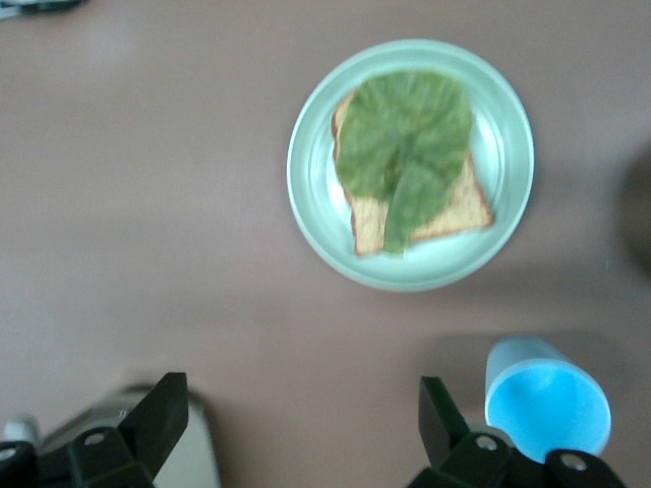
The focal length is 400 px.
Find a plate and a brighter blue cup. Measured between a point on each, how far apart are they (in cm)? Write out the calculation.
Plate: pixel (430, 264), depth: about 34.1 cm
Brighter blue cup: pixel (543, 401), depth: about 32.8 cm
Gap across the image: about 14.7 cm
Depth gap = 34.1 - 32.8 = 1.3 cm
Straight-line distance = sqrt(gap across the image^2 + depth gap^2) = sqrt(14.7^2 + 1.3^2) = 14.8 cm
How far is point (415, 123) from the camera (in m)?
0.311
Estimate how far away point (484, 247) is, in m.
0.321
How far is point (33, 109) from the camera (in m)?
0.430
